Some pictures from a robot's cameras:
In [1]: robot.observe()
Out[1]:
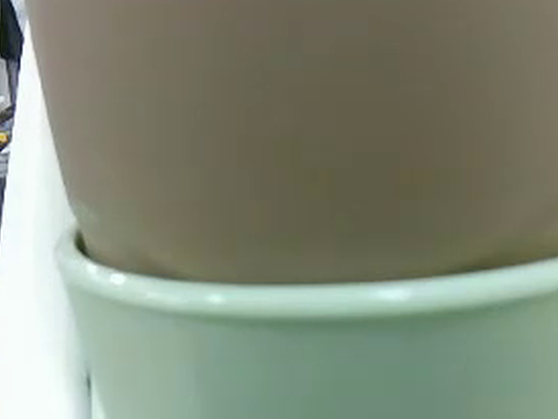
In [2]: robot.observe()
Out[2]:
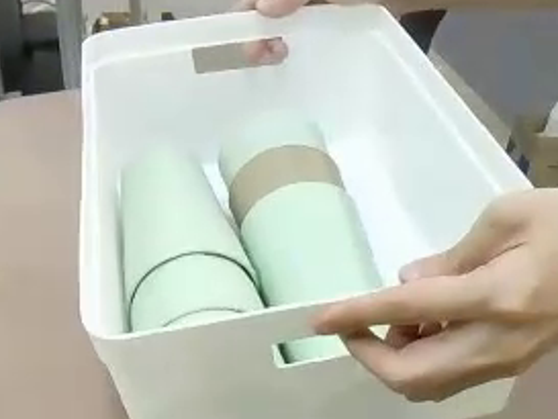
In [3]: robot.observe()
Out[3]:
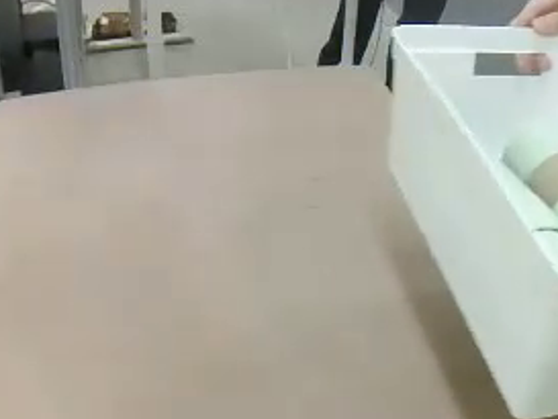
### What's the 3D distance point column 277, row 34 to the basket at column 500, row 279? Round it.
approx. 338 cm

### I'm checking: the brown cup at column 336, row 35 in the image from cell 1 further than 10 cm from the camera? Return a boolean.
false

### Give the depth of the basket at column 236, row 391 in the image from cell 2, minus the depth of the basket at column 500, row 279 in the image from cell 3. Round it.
-10 cm

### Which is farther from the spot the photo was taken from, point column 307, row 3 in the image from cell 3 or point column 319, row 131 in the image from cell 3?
point column 307, row 3 in the image from cell 3

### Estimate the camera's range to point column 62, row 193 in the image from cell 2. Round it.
approx. 88 cm

